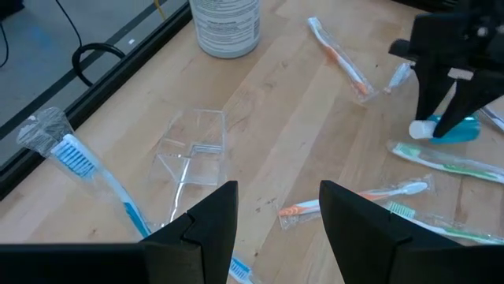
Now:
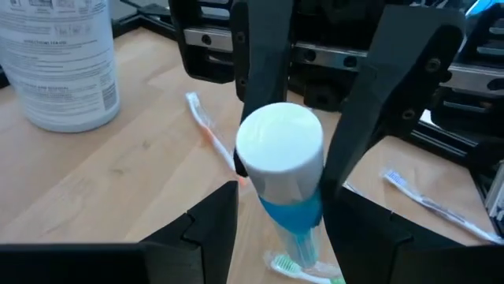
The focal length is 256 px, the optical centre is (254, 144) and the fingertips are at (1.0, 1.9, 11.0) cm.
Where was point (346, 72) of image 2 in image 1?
out of view
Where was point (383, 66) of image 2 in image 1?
out of view
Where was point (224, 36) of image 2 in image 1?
out of view
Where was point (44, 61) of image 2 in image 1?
[224, 3]
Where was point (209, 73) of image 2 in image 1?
out of view
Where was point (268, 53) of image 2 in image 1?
out of view
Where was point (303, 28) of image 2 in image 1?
out of view
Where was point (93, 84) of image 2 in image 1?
[250, 17]
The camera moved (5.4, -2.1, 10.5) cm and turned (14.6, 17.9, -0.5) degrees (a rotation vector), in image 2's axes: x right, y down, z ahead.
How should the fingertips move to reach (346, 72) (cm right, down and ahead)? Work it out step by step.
Same point in image 1: out of view, so can't triangulate
Estimated depth ≈ 13.3 cm
Right of the camera = (x - centre x) × depth / focal length = (346 - 254) × 13.3 / 256 = 4.8 cm
Down from the camera = (y - centre y) × depth / focal length = (72 - 144) × 13.3 / 256 = -3.7 cm
From the fingertips = (right, down, depth) - fingertips = (4.8, -3.7, 13.3) - (1.0, 1.9, 11.0) = (3.8, -5.6, 2.3) cm
Between the fingers? no
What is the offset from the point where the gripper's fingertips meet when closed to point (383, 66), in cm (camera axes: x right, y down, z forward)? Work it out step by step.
Same point in image 1: out of view, so can't triangulate
Estimated depth ≈ 9.3 cm
Right of the camera = (x - centre x) × depth / focal length = (383 - 254) × 9.3 / 256 = 4.7 cm
Down from the camera = (y - centre y) × depth / focal length = (66 - 144) × 9.3 / 256 = -2.8 cm
From the fingertips = (right, down, depth) - fingertips = (4.7, -2.8, 9.3) - (1.0, 1.9, 11.0) = (3.7, -4.7, -1.7) cm
Between the fingers? no
